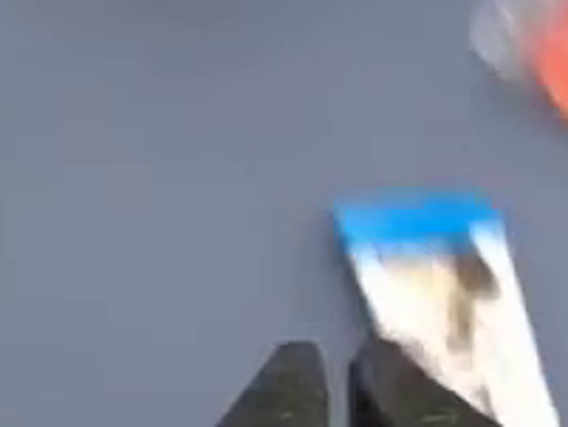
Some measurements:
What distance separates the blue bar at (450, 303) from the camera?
176 millimeters.

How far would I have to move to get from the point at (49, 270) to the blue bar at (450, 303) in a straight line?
76 millimeters.

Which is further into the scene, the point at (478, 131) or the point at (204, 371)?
The point at (478, 131).

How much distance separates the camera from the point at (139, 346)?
169 millimeters.

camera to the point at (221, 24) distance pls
199 millimeters.

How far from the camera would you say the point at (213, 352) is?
171 millimeters.

